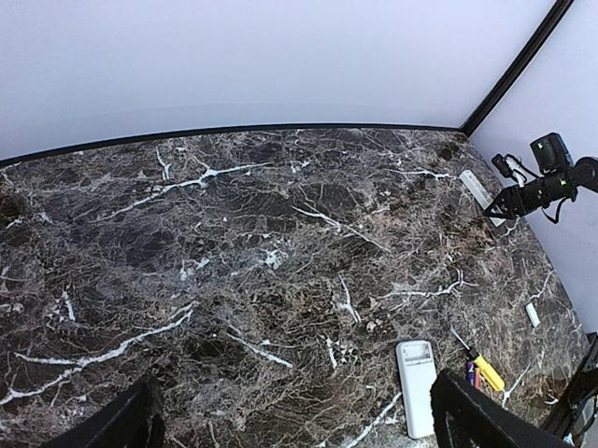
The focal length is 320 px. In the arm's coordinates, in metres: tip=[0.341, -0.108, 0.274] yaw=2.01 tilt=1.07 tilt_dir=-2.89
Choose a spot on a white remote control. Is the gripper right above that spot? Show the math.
White remote control: at (414, 354)
Going straight down, the gripper lands at: (221, 413)
Gap right in the image ≈ 0.244 m
Gap up in the image ≈ 0.071 m
Image right, in the arm's axes = (cos(yaw), sin(yaw)) = (cos(2.01), sin(2.01)) = (-0.425, 0.905)
Image up, in the arm's axes = (-sin(yaw), cos(yaw)) = (-0.905, -0.425)
Move = gap right * image right + gap up * image up = 0.244 * (-0.425, 0.905) + 0.071 * (-0.905, -0.425) = (-0.168, 0.191) m
New position = tip + move = (0.341, -0.108) + (-0.168, 0.191) = (0.173, 0.083) m
Length of the move = sqrt((-0.168)^2 + 0.191^2) = 0.254 m
Lined up (within 0.02 m)? 0.254 >= 0.02, so no
